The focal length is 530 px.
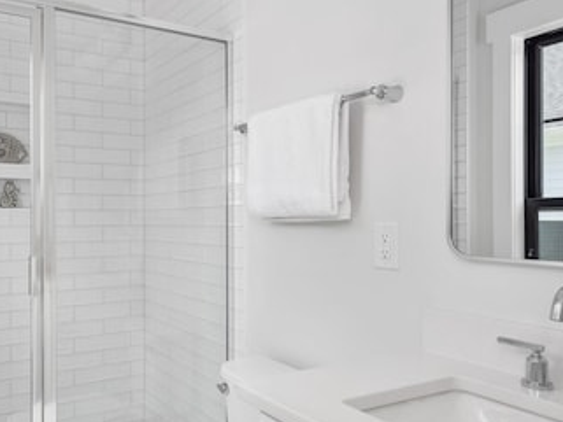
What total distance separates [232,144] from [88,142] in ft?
1.95

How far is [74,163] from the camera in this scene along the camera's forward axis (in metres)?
1.78

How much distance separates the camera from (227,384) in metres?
1.68

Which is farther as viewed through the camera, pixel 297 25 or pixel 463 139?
pixel 297 25

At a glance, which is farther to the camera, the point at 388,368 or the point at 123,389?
the point at 123,389

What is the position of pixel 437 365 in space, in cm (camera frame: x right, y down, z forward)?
(33, 34, 127)

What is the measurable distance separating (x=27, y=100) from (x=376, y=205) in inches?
46.6

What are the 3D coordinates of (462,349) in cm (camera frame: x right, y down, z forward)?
(38, 30, 126)

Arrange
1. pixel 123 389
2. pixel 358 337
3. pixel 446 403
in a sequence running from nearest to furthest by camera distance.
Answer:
pixel 446 403 → pixel 358 337 → pixel 123 389

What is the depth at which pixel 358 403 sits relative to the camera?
1.00 m

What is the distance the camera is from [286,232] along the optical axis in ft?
5.86

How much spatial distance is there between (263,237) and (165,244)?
41 centimetres

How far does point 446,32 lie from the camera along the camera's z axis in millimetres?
1320

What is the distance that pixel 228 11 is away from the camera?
2.13 metres

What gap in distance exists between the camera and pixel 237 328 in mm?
2081

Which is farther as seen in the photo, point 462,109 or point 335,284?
point 335,284

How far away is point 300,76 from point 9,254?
3.72 feet

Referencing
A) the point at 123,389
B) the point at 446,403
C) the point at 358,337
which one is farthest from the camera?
the point at 123,389

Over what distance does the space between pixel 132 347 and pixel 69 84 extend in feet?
3.34

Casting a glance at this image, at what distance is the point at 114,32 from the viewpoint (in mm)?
1926

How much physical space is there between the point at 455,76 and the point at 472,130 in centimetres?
13

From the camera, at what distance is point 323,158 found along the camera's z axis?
4.88ft

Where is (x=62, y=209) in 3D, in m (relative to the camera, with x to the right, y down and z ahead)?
(-0.77, -0.01, 1.75)
